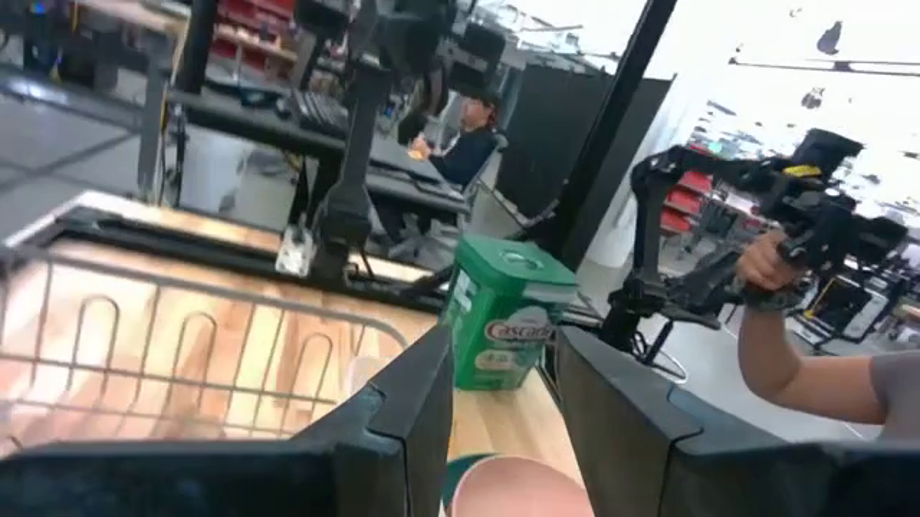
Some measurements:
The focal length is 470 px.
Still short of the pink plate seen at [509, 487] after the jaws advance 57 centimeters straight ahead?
no

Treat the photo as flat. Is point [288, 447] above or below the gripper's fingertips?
In the photo, point [288, 447] is below the gripper's fingertips.

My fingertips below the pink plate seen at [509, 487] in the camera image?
No.

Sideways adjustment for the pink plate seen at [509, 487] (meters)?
0.035 meters right, roughly.

